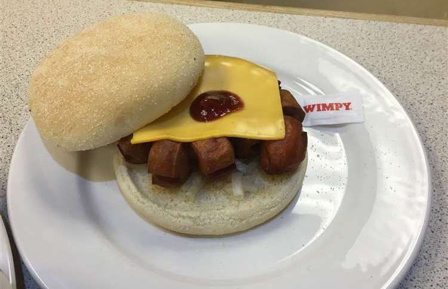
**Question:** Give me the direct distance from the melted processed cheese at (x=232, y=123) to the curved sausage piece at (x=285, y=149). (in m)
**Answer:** approx 0.033 metres

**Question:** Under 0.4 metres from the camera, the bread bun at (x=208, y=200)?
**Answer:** yes

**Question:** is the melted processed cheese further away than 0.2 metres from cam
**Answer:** yes

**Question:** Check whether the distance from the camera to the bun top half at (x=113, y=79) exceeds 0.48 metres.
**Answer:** no

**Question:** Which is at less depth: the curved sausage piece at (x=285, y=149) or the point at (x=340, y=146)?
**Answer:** The curved sausage piece at (x=285, y=149), it seems.

